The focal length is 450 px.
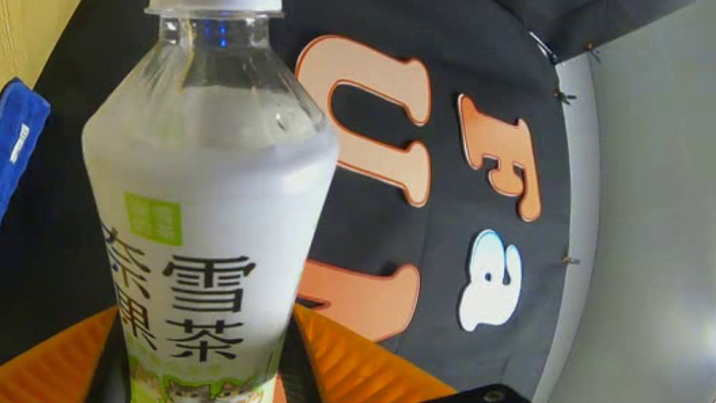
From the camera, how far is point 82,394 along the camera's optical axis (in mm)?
78

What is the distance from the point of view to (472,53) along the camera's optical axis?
32.27 inches

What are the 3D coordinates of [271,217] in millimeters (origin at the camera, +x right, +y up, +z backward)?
(-16, -3, -79)

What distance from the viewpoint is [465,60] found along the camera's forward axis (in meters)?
0.807

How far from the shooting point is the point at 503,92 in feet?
2.910

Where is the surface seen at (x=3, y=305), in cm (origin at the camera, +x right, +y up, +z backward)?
(-33.7, -14.7, -32.1)

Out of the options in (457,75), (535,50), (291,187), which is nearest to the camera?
(291,187)

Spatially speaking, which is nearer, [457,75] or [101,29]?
[101,29]

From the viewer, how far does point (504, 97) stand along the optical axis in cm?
88.9

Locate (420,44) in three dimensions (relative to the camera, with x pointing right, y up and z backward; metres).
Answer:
(0.128, 0.305, -0.728)

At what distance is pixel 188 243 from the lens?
0.076 meters

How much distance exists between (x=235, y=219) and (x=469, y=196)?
2.319 feet

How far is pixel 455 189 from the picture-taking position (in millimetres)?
722

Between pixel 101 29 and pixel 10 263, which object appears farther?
pixel 101 29

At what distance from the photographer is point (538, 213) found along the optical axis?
91.8 cm

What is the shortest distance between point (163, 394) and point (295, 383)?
38mm

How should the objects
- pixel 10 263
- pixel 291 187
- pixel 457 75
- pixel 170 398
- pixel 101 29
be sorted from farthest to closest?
pixel 457 75 > pixel 101 29 > pixel 10 263 > pixel 170 398 > pixel 291 187

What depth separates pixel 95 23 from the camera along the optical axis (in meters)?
0.411

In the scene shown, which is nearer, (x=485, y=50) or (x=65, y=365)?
(x=65, y=365)

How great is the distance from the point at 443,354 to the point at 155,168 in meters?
0.689

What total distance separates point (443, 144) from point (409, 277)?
257 mm

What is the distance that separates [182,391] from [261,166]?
0.080 meters

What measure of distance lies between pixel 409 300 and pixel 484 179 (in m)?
0.306
